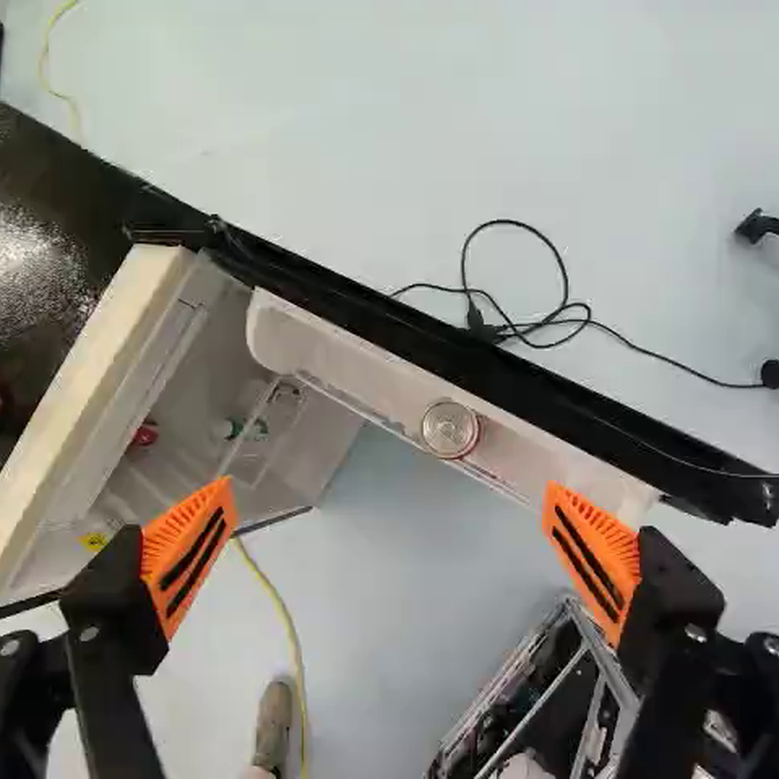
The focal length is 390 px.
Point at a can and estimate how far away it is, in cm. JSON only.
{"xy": [450, 427], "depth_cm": 35.1}
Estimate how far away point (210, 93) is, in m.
1.416
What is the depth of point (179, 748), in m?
1.127
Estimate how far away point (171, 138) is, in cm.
143.7
